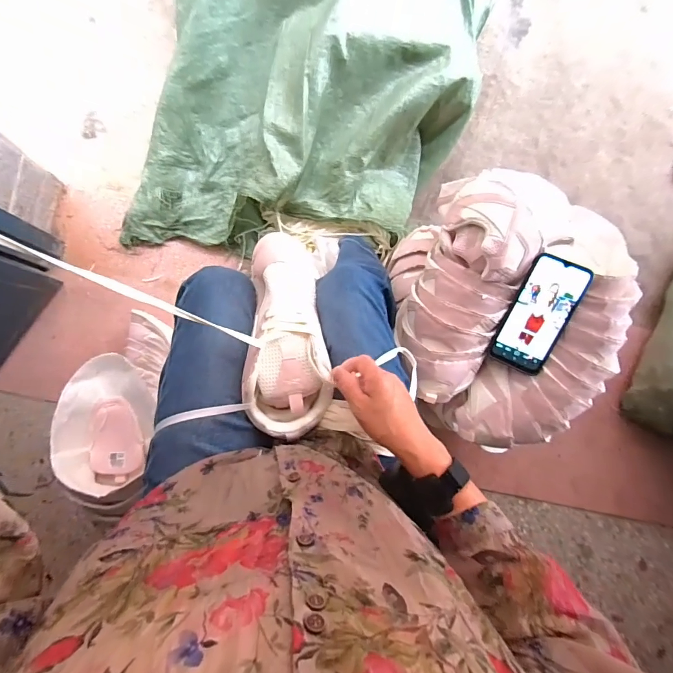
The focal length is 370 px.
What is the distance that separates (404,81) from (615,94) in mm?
817

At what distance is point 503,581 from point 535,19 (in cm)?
147.5

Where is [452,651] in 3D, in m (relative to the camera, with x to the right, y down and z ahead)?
(0.061, 0.166, 0.196)

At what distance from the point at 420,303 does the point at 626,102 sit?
3.749 feet

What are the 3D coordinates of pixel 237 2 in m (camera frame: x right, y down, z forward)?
(-0.204, -0.689, 0.770)

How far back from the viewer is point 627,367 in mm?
990

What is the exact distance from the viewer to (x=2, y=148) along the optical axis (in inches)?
27.46

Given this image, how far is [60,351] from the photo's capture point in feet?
2.832

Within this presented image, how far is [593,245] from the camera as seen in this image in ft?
2.016

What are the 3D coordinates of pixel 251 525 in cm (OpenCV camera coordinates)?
(-6.9, 15.2, 30.0)

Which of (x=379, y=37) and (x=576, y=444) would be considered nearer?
(x=379, y=37)

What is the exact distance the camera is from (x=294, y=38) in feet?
2.491

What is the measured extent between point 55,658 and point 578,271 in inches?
24.59

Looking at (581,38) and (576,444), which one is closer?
(576,444)

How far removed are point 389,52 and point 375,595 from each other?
888 mm

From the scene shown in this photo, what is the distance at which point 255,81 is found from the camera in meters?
0.829

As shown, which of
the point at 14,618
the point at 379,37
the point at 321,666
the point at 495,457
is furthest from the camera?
the point at 495,457

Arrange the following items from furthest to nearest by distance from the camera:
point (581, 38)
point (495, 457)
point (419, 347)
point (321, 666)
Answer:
1. point (581, 38)
2. point (495, 457)
3. point (419, 347)
4. point (321, 666)

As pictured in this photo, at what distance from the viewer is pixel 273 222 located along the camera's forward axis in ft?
2.954

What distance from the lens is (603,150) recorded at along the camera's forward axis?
3.814 ft

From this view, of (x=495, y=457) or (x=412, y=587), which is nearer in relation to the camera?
(x=412, y=587)

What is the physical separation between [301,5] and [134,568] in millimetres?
977

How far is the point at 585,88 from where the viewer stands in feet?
3.758
